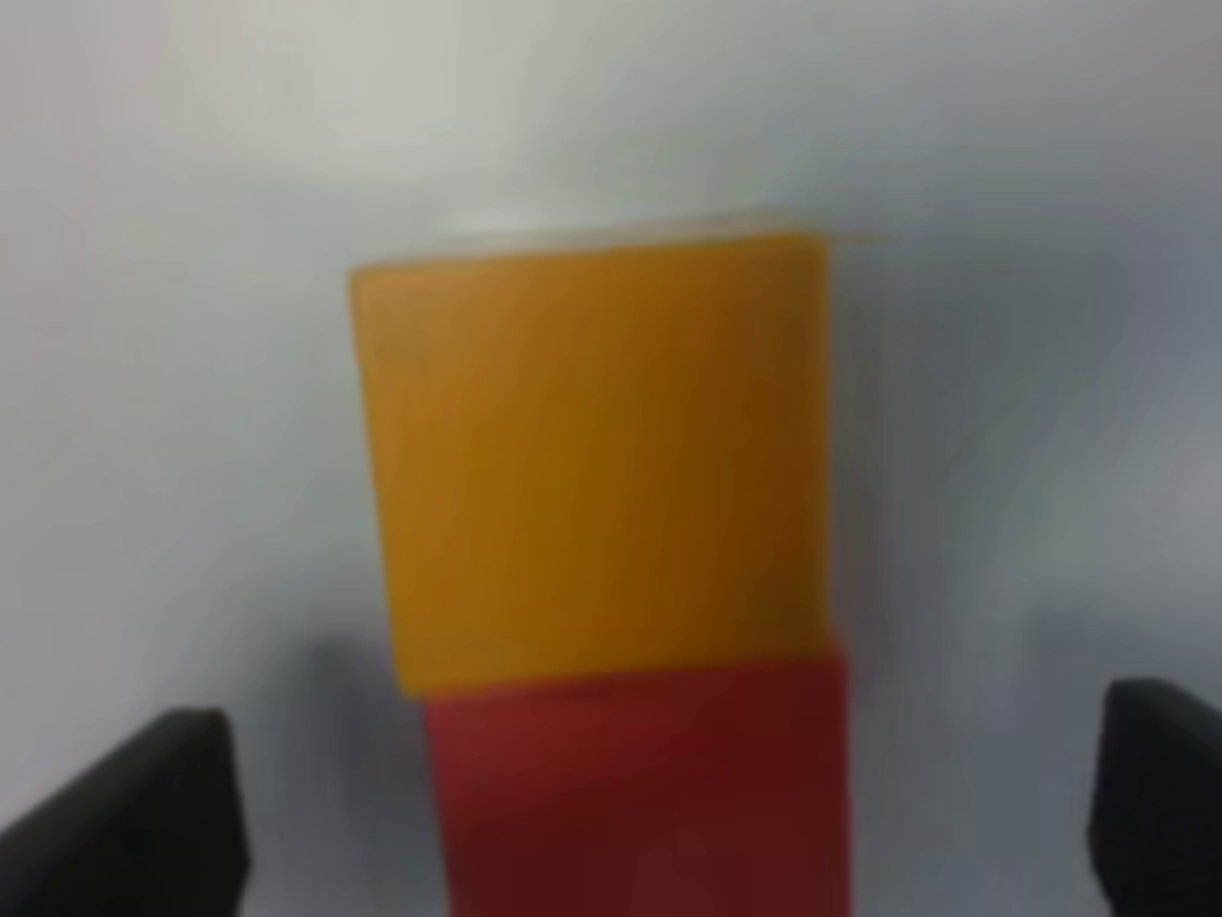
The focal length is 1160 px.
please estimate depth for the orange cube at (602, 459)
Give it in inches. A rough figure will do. I'd say 4 in.
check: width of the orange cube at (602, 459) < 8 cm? yes
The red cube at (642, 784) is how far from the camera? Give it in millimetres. 116 mm from the camera.
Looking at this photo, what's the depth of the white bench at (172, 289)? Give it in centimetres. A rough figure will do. Depth: 13 cm.
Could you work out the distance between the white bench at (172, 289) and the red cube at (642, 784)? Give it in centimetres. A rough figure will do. ~8 cm
